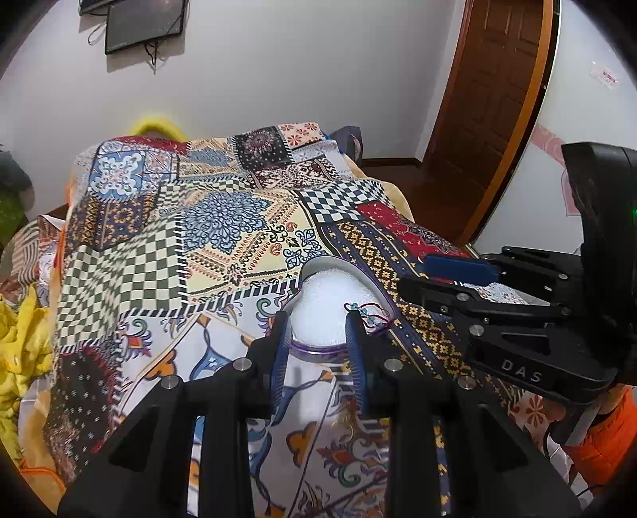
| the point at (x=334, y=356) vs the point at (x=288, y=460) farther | The point at (x=334, y=356) |
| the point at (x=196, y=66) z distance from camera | 81.3 cm |
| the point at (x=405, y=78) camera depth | 135.8 cm |
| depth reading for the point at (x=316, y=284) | 23.9 cm |
